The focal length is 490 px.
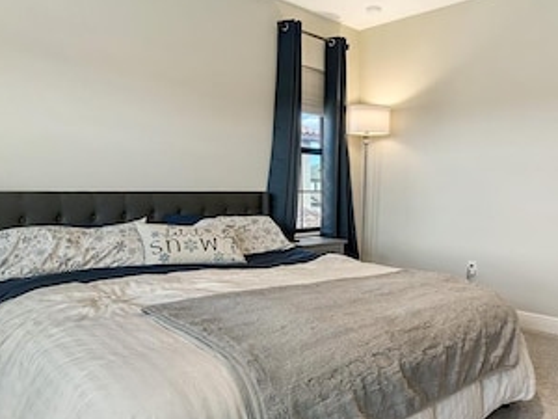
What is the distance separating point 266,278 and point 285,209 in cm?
158

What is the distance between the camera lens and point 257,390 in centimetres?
137

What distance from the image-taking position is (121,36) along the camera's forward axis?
3290mm

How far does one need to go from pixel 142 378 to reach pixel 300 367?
439 millimetres

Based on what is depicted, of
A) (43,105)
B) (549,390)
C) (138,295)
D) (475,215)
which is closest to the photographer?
(138,295)

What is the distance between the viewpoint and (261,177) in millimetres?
4086

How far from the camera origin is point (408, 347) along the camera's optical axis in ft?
5.71

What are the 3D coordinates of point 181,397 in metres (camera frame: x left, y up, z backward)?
(0.23, -0.46, -1.26)

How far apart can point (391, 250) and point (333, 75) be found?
67.6 inches

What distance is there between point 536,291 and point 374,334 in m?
2.55

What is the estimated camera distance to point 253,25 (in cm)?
394

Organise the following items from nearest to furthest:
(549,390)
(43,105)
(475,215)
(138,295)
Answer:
(138,295) → (549,390) → (43,105) → (475,215)

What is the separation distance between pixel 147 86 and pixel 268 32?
119 centimetres

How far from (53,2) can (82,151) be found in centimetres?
88

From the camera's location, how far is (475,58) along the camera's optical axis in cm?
393

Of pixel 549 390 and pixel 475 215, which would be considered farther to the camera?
pixel 475 215

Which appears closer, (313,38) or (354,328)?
(354,328)

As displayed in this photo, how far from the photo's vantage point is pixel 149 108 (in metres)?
3.44

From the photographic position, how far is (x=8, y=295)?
2208 millimetres

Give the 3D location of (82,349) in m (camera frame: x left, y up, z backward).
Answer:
(0.56, -0.40, -1.52)

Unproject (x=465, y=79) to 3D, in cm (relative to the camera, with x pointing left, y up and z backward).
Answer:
(-160, 111, -400)

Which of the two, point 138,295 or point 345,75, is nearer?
point 138,295

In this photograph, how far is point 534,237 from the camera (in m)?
3.63
